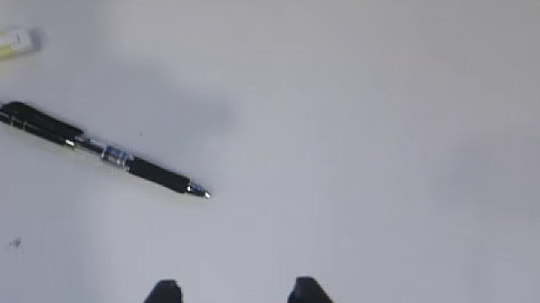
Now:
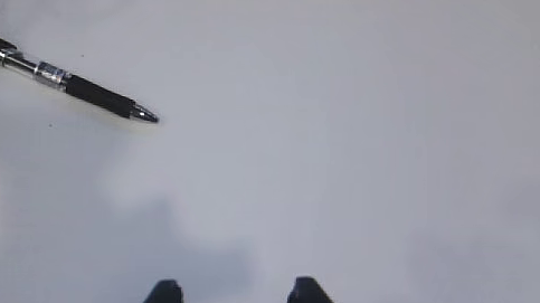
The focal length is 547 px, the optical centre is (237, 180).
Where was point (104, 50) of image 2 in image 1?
[159, 129]
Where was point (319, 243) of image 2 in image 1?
[348, 299]
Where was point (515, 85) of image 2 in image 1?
[539, 142]
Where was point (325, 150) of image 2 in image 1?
[357, 214]
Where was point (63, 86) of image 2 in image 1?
[126, 167]
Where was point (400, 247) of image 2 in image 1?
[419, 301]
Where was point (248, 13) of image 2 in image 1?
[290, 83]
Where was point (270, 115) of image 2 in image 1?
[307, 183]
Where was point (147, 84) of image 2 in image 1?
[198, 159]
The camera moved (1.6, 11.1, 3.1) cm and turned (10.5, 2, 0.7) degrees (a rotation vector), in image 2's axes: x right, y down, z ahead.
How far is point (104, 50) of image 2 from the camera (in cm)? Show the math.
Same point in image 1: (159, 129)
Lens distortion: small
Corrected for the turn = (159, 129) rotated by (-10.5, -2, -0.7) degrees = (139, 231)
Shift in y = 231 − 50 = 181 px
Pixels from centre = 231 − 180 = 51 px
Depth = (focal length × move down − pixels from centre × move ahead) ÷ shift = (547 × 11.1 − 51 × 3.1) ÷ 181 = (6071.7 − 158.1) ÷ 181 = 5913.6 ÷ 181 = 32.7 cm
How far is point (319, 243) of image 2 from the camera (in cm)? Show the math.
Same point in image 1: (348, 299)
Lens distortion: small
Corrected for the turn = (348, 299) rotated by (-10.5, -2, -0.7) degrees = (336, 407)
Shift in y = 407 − 243 = 164 px
Pixels from centre = 407 − 180 = 227 px
Depth = (focal length × move down − pixels from centre × move ahead) ÷ shift = (547 × 11.1 − 227 × 3.1) ÷ 164 = (6071.7 − 703.7) ÷ 164 = 5368 ÷ 164 = 32.7 cm
